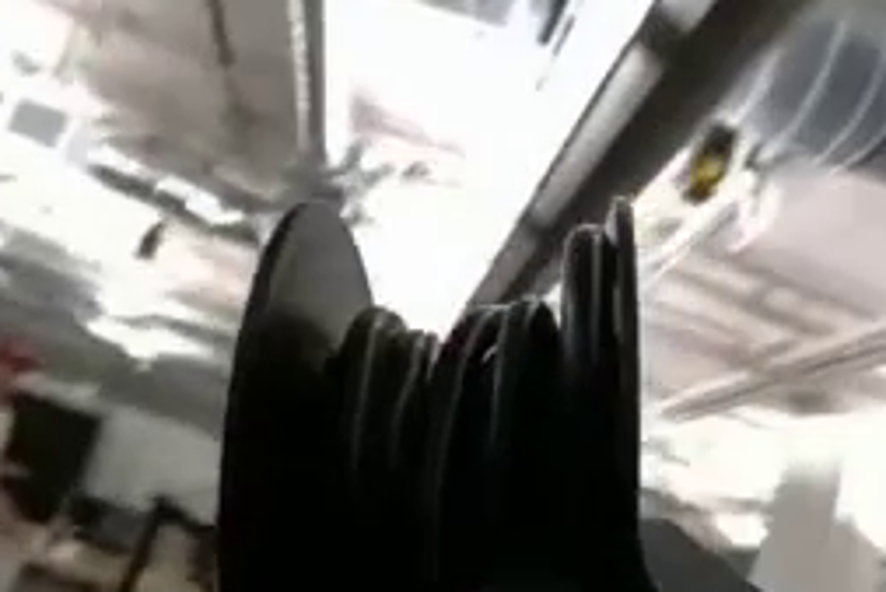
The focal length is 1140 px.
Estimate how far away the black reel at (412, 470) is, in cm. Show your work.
True size ≈ 4.2 cm
Endpoints: (223, 468), (636, 473)
Size in pixels = √((636 − 223)² + (473 − 468)²) = 413 px
Depth = focal length × true size ÷ size in pixels = 1140 × 4.2 ÷ 413 = 11.6 cm
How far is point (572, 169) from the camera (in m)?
2.87
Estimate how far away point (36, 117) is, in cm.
540.4
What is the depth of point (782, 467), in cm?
540.9
